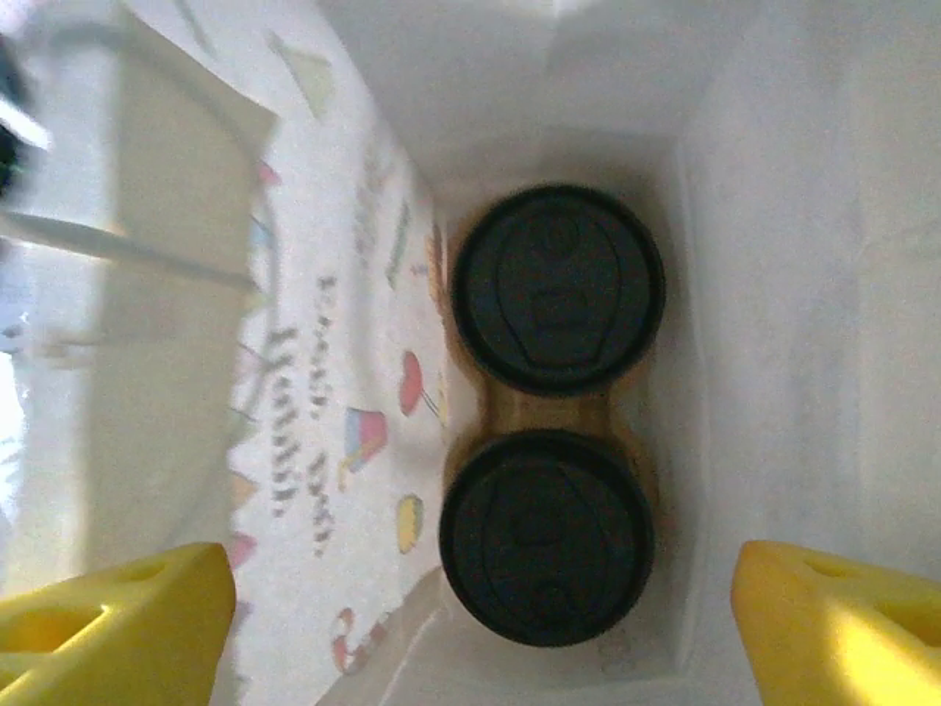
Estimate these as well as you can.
Along where the gripper points, the separation between its tips and the black lid at (547, 525) is 10 cm.
Measured left/right from the fingertips, the black lid at (547, 525) sits 3 cm right.
